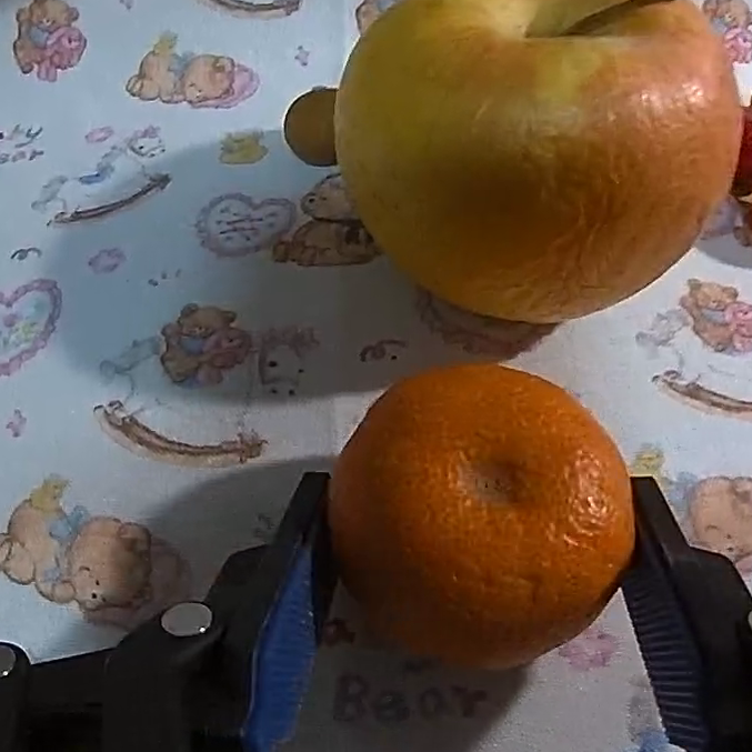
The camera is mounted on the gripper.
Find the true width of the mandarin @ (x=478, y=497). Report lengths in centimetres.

About 4.5 centimetres

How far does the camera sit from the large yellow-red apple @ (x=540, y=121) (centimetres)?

About 11.0 centimetres

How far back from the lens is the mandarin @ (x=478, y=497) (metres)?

About 0.091 metres

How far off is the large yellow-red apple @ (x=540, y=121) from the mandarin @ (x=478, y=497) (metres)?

About 0.061 metres

